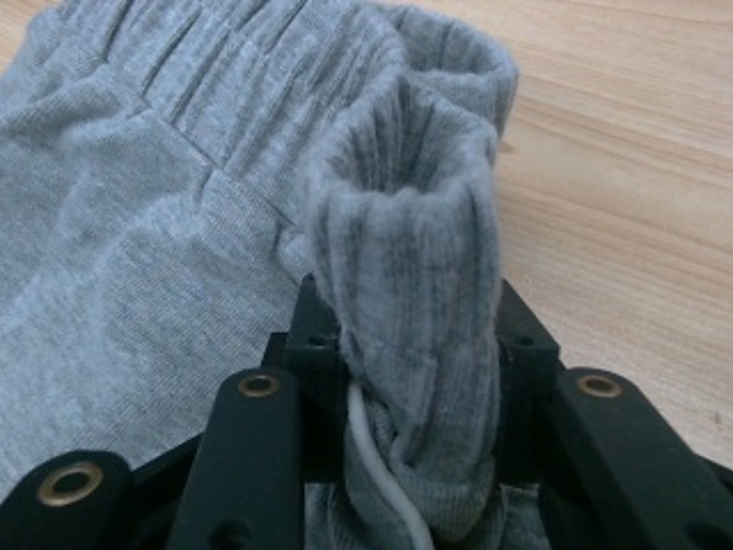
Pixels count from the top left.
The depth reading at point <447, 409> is 7.0 centimetres.
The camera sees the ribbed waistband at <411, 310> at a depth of 6.7 centimetres.
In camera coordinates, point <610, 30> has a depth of 14.1 centimetres.
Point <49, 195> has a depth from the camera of 12.1 centimetres.
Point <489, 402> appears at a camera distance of 7.1 centimetres.
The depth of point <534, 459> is 7.2 centimetres.
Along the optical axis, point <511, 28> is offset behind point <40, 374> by 4.7 centimetres.
